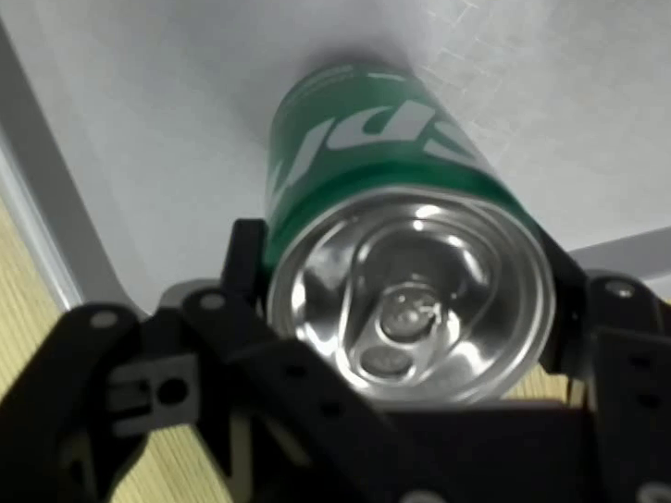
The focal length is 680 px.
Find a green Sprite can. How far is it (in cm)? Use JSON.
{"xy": [412, 286], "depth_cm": 14.0}
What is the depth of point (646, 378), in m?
0.088
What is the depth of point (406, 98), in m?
0.180
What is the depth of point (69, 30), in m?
0.221
